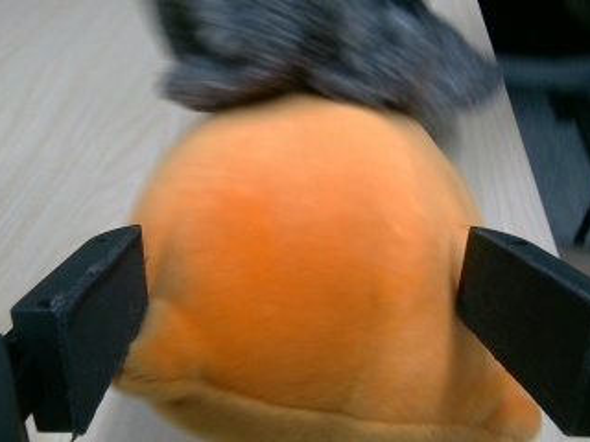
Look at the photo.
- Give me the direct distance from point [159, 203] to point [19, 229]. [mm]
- around 169 millimeters
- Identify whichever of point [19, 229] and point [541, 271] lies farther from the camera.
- point [19, 229]
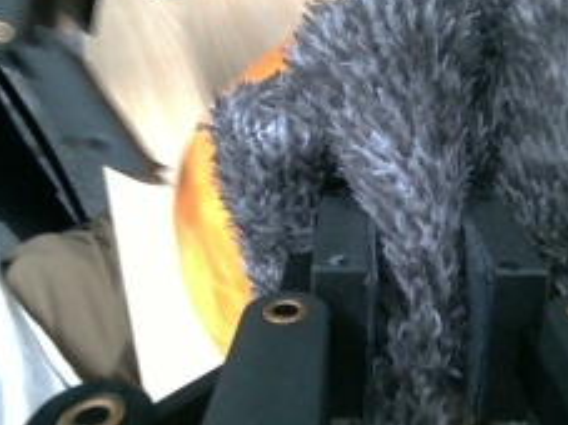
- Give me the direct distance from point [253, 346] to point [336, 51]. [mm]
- around 42 millimeters
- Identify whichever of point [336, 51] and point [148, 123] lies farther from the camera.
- point [148, 123]
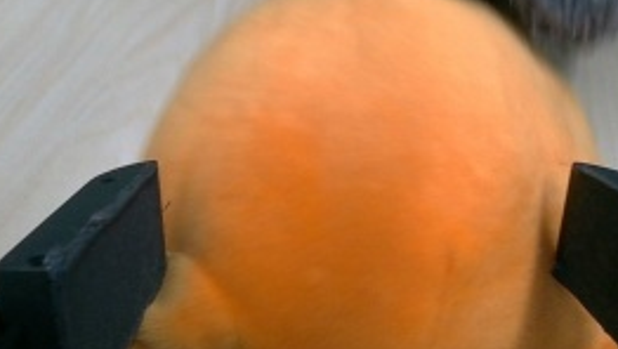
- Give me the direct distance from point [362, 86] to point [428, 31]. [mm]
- around 18 millimeters
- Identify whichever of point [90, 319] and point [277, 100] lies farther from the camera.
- point [277, 100]
